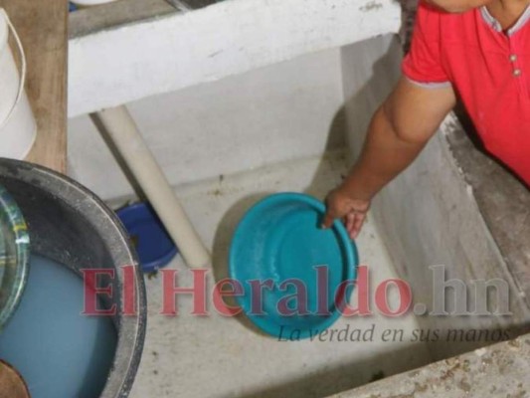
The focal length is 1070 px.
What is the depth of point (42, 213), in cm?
194.3
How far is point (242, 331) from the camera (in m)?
2.903
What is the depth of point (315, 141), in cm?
314.4
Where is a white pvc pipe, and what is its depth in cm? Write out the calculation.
Pixel: (153, 183)
Opposite edges: (107, 109), (203, 265)
Size in the image = √((203 − 107)² + (265 − 109)²) = 183 px
Physical size ≈ 46.0 cm
Distance = focal length × physical size / size in the image = 1070 × 46.0 / 183 = 269.0 cm
